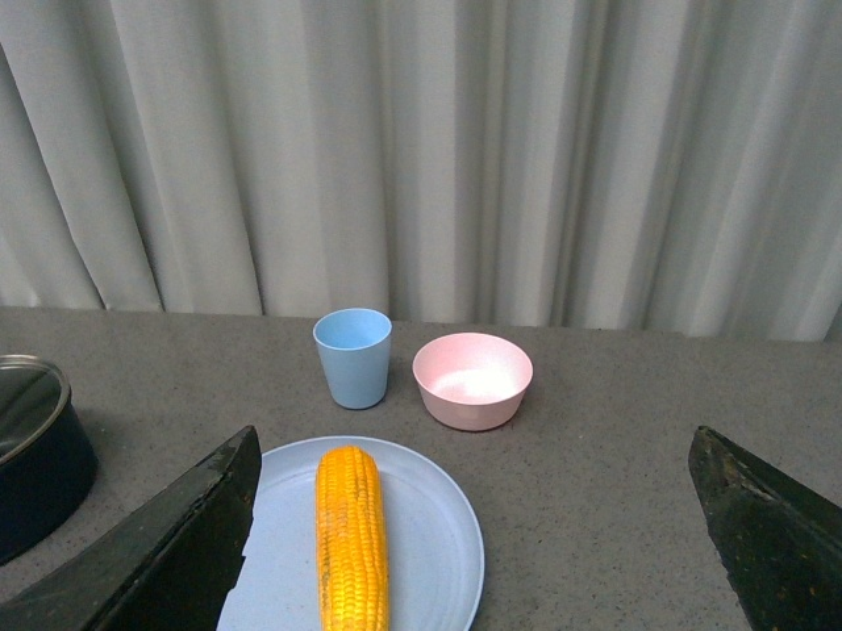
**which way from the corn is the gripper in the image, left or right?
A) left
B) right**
B

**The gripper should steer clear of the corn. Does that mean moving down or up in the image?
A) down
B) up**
B

